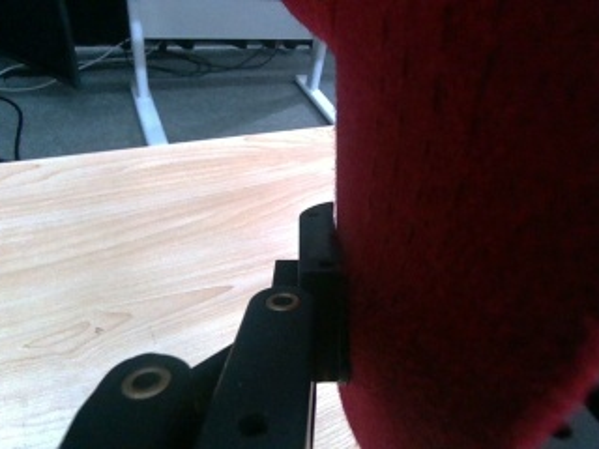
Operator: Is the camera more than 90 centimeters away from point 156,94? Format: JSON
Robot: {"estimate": true}
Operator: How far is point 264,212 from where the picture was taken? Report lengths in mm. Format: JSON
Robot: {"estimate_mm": 374}
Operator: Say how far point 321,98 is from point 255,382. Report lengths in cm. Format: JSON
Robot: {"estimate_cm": 186.0}
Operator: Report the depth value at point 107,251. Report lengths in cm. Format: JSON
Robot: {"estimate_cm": 31.5}
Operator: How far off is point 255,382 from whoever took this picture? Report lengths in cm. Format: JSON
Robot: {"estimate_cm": 5.6}
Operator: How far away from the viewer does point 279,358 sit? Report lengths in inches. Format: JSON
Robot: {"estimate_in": 2.4}
